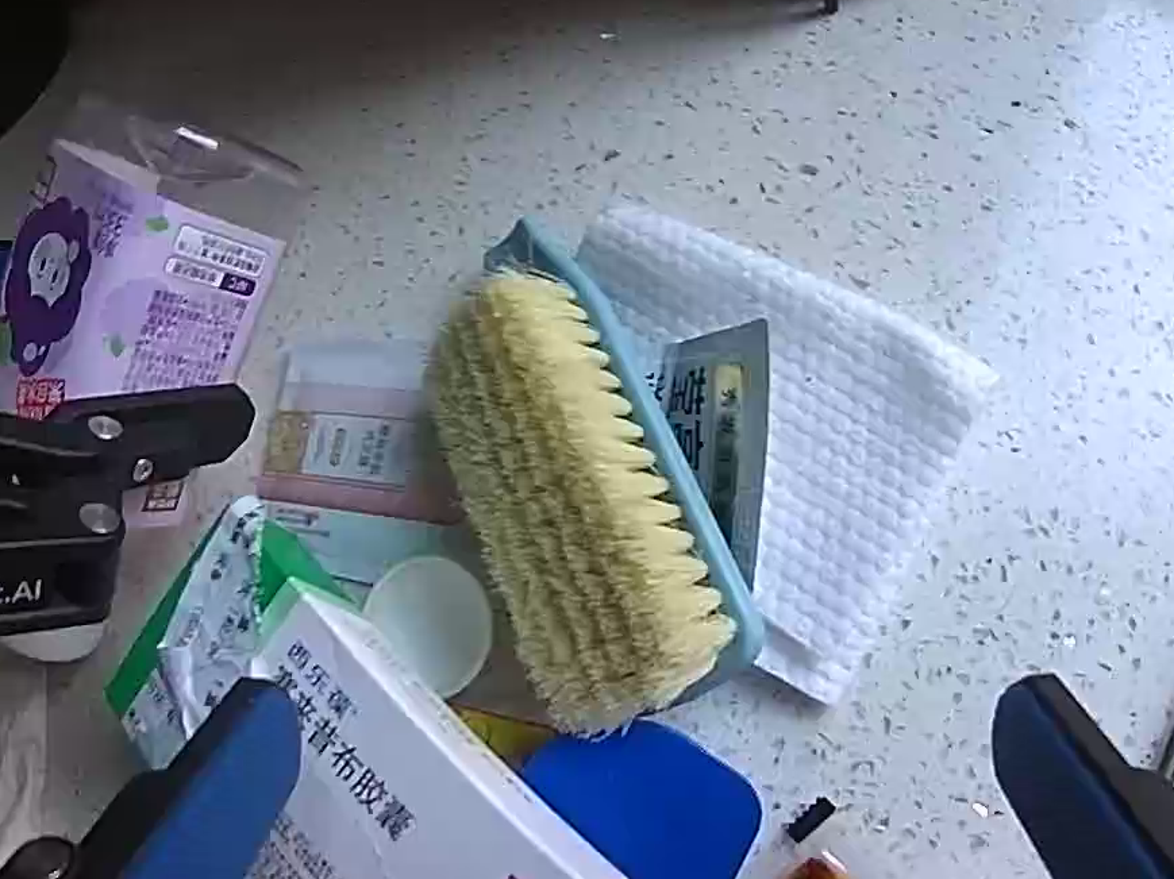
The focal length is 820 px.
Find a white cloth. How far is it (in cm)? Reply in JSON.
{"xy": [847, 443], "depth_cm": 16.5}
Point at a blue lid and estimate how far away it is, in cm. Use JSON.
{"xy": [645, 808], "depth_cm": 13.7}
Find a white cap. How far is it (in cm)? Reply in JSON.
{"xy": [435, 619], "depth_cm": 16.8}
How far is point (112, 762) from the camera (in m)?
0.169
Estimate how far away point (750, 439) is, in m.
0.155
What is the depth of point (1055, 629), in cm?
15.8
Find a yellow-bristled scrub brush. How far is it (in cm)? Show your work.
Position in the image: (577, 497)
Edges: (470, 530), (665, 427)
Size in the image = √((665 − 470)² + (530 − 427)²) = 221 px
Physical size ≈ 4.2 cm
Distance from the camera = focal length × physical size / size in the image = 820 × 4.2 / 221 = 15.6 cm
